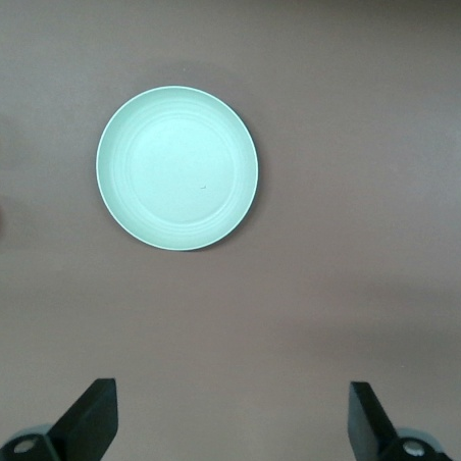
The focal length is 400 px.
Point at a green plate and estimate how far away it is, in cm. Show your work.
Location: (177, 166)
Edges: (177, 86), (177, 250)
Span in pixels = 250 - 86 = 164 px
Real span ≈ 22.6 cm
Depth = focal length × real span / span in pixels = 400 × 22.6 / 164 = 55.1 cm
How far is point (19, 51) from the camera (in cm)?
54.6
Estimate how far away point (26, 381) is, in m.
0.620
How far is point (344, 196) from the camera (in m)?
0.571
